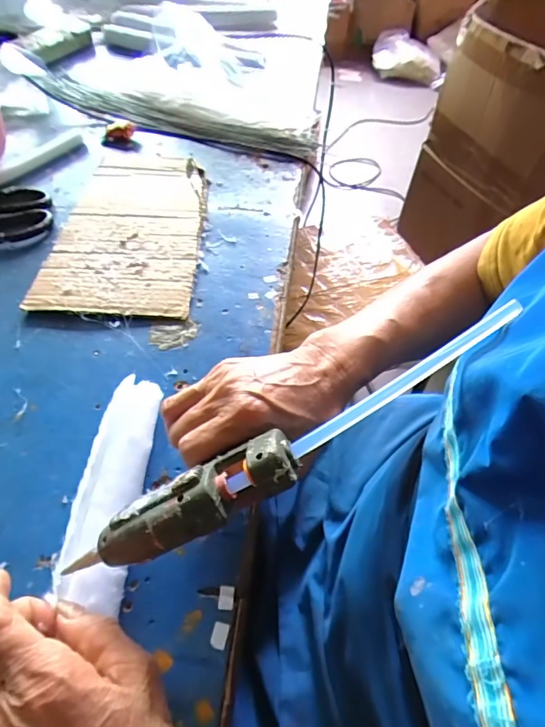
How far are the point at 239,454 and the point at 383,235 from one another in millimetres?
695

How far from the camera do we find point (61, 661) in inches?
6.94

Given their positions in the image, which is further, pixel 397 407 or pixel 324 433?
pixel 397 407

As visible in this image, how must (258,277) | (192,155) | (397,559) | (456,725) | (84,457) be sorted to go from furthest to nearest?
(192,155)
(258,277)
(84,457)
(397,559)
(456,725)

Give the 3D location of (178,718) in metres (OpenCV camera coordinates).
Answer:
(-0.047, 0.179, 0.219)

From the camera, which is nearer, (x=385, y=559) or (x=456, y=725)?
(x=456, y=725)

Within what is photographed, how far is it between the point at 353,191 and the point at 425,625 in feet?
5.73

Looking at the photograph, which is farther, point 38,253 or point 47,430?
point 38,253

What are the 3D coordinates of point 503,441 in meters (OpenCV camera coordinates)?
(0.088, 0.030, 0.166)

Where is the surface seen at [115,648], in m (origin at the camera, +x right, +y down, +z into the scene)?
(-0.074, 0.133, 0.203)

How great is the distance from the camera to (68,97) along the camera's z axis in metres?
0.64

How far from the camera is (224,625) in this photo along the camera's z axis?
24.3cm

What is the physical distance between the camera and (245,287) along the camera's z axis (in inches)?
16.37

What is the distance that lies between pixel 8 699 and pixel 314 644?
18.7cm

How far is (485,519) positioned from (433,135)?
1.11m

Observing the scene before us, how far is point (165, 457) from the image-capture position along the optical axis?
0.30 m

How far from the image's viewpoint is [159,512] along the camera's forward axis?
20.9 cm

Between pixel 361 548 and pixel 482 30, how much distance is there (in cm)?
99.6

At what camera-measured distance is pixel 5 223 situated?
0.47m

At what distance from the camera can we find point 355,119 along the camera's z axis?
1.92 meters

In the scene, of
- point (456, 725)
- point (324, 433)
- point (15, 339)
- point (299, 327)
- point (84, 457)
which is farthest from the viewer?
point (299, 327)

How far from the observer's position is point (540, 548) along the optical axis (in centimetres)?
15.7

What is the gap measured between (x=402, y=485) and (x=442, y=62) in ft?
7.99
